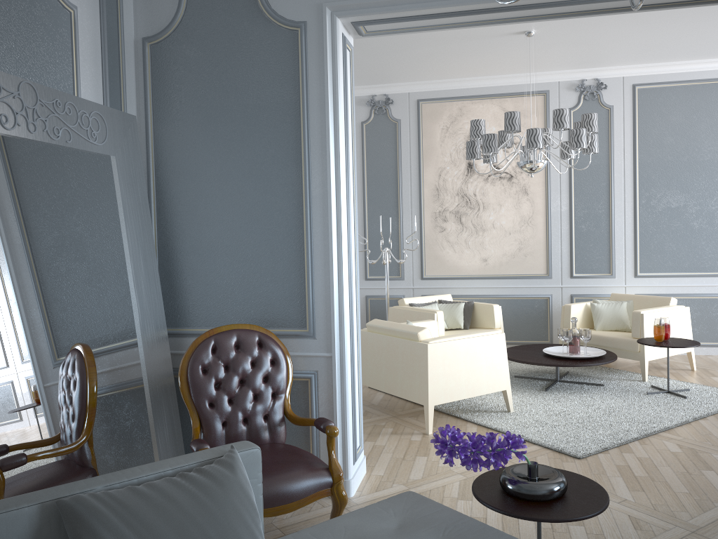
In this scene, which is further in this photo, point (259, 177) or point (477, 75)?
point (477, 75)

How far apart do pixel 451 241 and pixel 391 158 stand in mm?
1053

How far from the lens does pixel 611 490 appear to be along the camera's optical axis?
9.42ft

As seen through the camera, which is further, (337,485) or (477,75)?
(477,75)

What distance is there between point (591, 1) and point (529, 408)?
2.63m

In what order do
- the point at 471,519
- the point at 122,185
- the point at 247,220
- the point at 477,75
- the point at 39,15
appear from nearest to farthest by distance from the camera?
the point at 471,519 → the point at 39,15 → the point at 122,185 → the point at 247,220 → the point at 477,75

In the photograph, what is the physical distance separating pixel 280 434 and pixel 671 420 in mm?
2565

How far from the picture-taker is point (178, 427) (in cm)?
289

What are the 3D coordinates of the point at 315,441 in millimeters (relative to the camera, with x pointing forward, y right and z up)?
(2883, -200, -849)

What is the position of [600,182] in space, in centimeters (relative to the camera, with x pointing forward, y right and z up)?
(601, 234, 74)

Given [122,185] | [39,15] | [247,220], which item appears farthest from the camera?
[247,220]

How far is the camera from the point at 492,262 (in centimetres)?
626

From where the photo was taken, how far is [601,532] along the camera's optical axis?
2.48 meters

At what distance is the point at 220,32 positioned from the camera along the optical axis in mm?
2907

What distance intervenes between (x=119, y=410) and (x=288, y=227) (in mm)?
1055

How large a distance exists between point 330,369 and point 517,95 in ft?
13.9

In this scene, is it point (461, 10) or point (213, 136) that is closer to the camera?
point (461, 10)

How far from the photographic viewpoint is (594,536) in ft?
8.03

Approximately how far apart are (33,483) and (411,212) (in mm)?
4823

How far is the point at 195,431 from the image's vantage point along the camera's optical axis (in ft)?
8.29

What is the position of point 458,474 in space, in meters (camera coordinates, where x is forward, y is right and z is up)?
(3.12, 0.50, -1.08)

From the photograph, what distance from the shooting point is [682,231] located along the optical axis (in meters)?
5.88

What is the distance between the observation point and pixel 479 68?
229 inches
